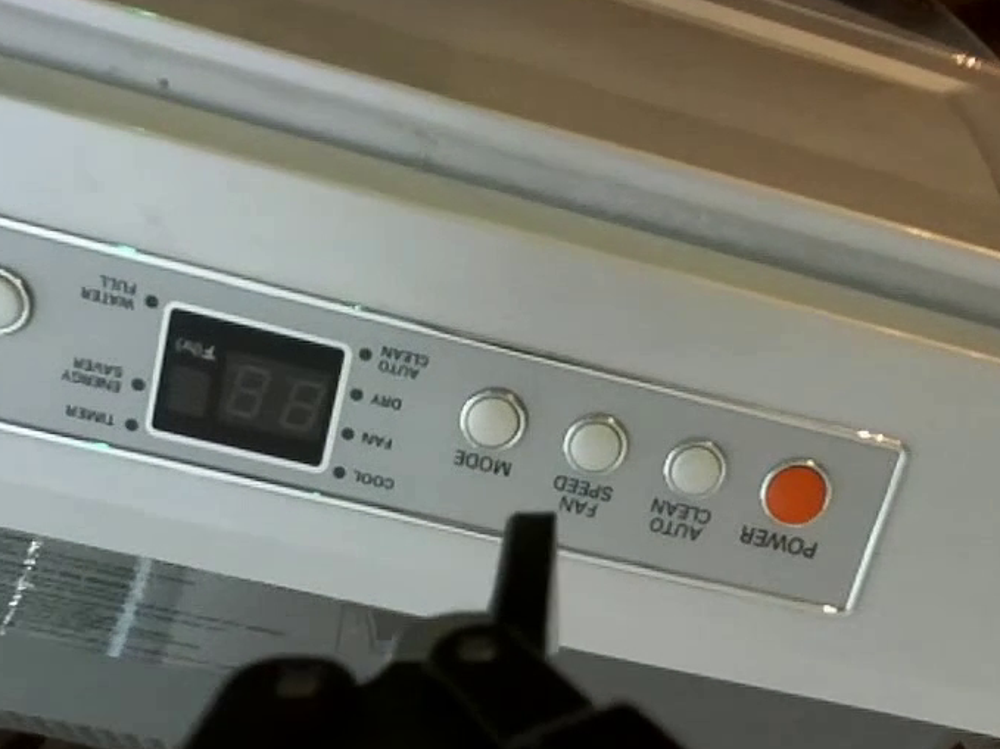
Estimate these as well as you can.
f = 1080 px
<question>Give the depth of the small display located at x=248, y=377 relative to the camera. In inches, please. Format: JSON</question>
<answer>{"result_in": 9.9}</answer>
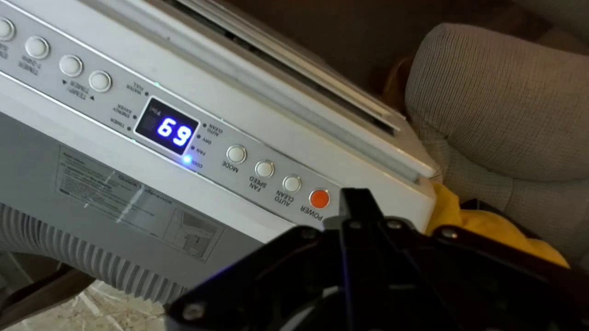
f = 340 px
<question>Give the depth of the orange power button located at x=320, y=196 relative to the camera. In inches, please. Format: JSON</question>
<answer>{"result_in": 11.1}</answer>
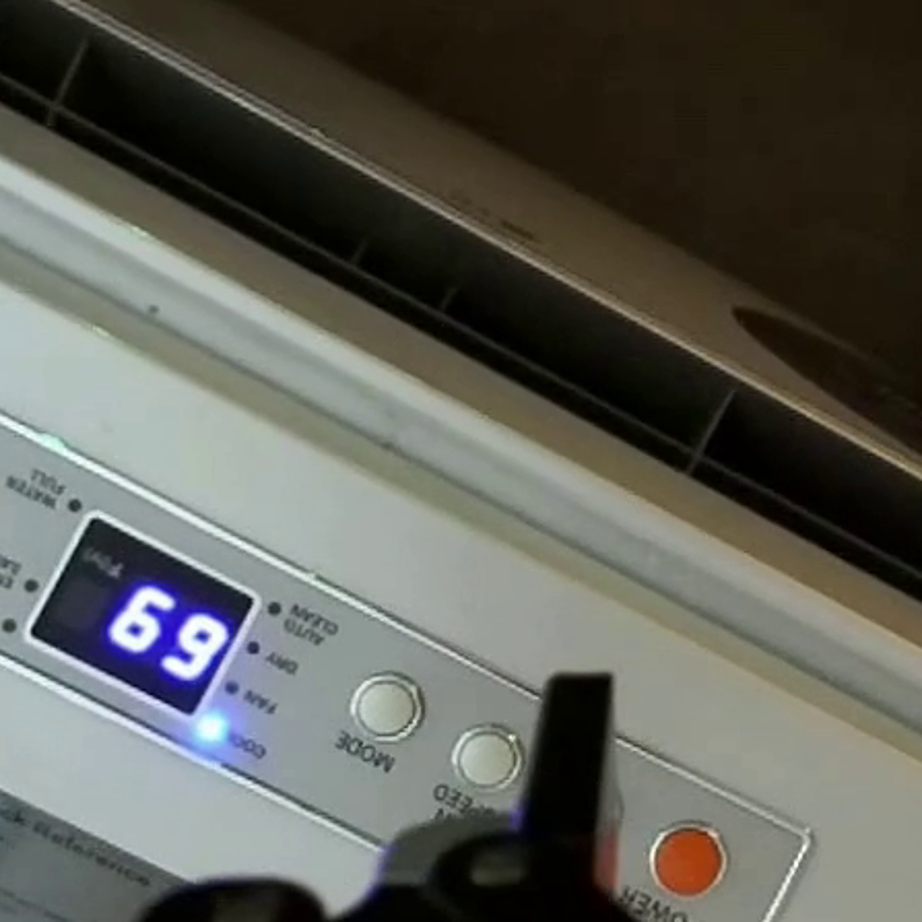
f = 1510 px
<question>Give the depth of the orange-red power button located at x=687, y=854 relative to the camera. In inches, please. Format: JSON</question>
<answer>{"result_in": 13.8}</answer>
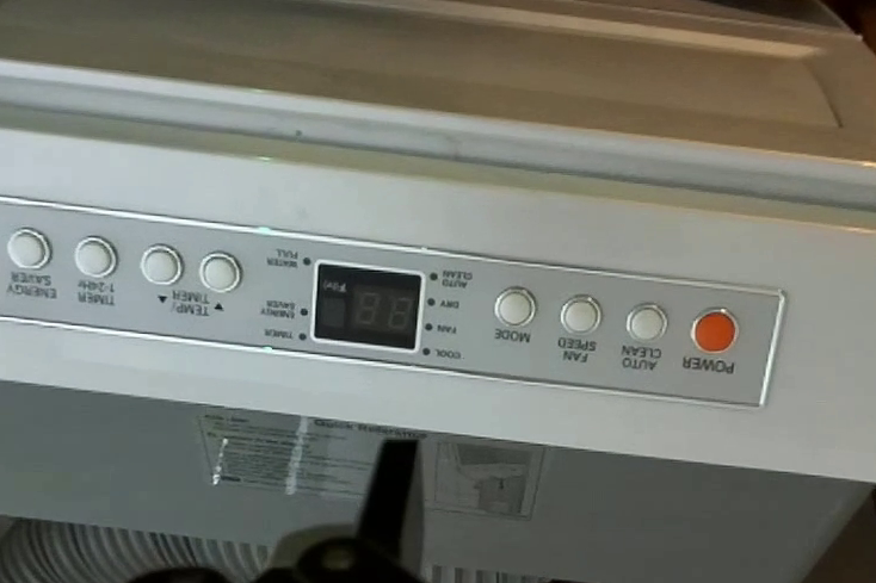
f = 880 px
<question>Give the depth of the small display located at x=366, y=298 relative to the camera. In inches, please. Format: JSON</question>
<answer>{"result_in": 13.3}</answer>
